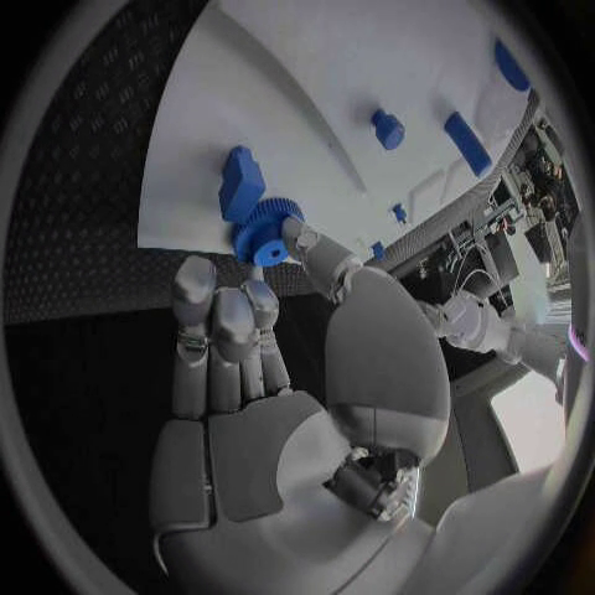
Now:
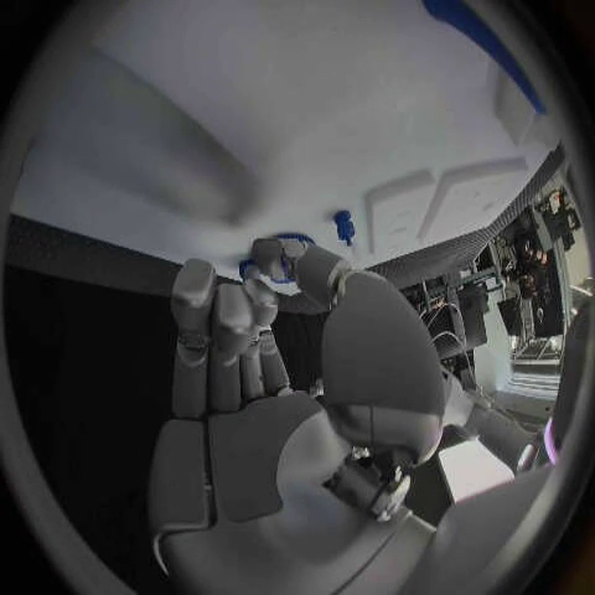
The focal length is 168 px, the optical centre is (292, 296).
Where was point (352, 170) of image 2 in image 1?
[405, 184]
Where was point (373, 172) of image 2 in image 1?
[414, 181]
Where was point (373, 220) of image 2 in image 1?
[414, 203]
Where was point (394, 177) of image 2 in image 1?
[424, 179]
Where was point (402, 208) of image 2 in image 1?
[429, 192]
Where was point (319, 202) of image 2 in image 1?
[387, 203]
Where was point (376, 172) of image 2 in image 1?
[416, 180]
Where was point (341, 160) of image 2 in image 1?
[401, 181]
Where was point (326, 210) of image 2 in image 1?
[390, 206]
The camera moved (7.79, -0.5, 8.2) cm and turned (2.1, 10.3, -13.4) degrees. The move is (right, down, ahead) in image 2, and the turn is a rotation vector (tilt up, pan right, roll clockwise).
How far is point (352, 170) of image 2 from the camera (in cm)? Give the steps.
Match in image 1: (405, 184)
Lens distortion: too large to triangulate
Depth by eye ≈ 8.4 cm
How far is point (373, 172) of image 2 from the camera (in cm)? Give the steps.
Match in image 1: (414, 181)
Lens distortion: too large to triangulate
Depth by eye ≈ 8.6 cm
